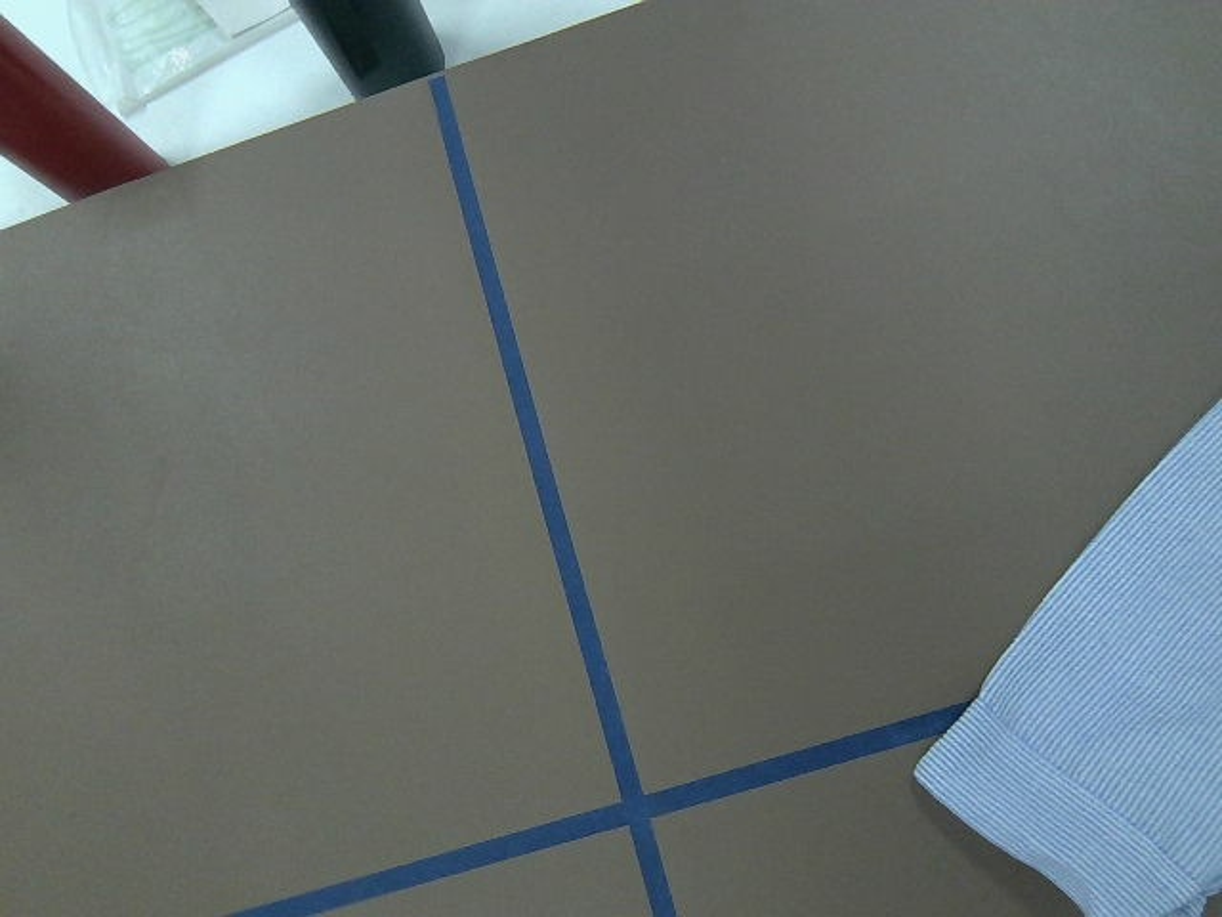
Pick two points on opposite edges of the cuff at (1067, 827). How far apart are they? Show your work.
Actual size ~ 3.8 cm
Edges: (1034, 868), (1092, 797)
Size in the image = sqrt((1092 - 1034)**2 + (868 - 797)**2) = 92 px
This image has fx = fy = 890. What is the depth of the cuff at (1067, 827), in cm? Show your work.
Distance = focal length * actual size / size in the image = 890 * 3.8 / 92 = 36.8 cm
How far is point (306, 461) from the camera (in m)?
0.454
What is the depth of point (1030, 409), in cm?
40.9
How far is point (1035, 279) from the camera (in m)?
0.423
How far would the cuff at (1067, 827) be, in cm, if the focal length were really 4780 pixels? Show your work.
Distance = focal length * actual size / size in the image = 4780 * 3.8 / 92 = 197.4 cm
